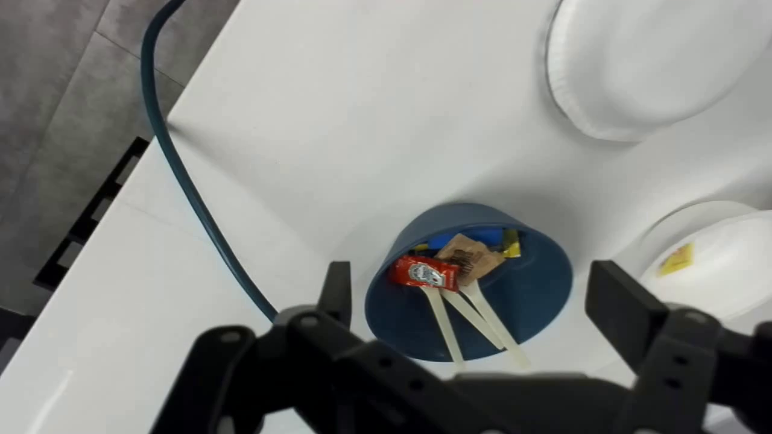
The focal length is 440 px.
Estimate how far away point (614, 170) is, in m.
0.376
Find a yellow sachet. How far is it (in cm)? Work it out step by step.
Position in the image: (676, 260)
Endpoints: (657, 272), (692, 252)
Span in pixels = sqrt((692 - 657)**2 + (272 - 252)**2) = 40 px
Real span ~ 3.8 cm
Distance from the camera = focal length * real span / span in pixels = 440 * 3.8 / 40 = 41.8 cm
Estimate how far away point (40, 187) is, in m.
1.300
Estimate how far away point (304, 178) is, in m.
0.354
